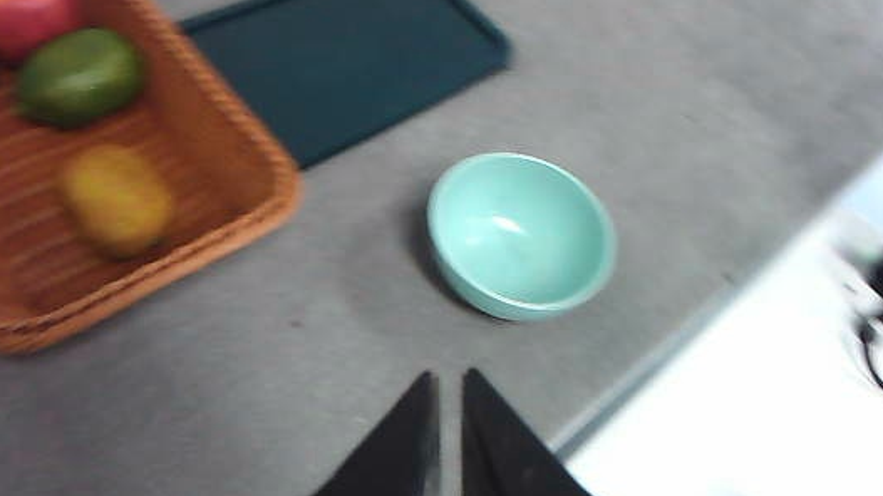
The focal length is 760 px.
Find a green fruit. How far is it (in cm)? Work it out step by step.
Pixel: (82, 76)
Edges: (58, 37), (95, 119)
Apparent span = √((95 − 58)² + (119 − 37)²) = 90 px
True span ≈ 5.6 cm
Depth = focal length × true span / apparent span = 760 × 5.6 / 90 = 47.3 cm
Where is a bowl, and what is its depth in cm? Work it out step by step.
Pixel: (523, 235)
Edges: (431, 236), (615, 236)
Apparent span = 615 − 431 = 184 px
True span ≈ 12.7 cm
Depth = focal length × true span / apparent span = 760 × 12.7 / 184 = 52.5 cm
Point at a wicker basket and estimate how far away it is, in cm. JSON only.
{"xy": [20, 284], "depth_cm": 44.7}
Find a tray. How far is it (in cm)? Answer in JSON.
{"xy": [344, 51], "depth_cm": 62.3}
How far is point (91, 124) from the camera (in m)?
0.519
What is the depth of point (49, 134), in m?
0.509
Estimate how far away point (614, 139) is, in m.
0.636
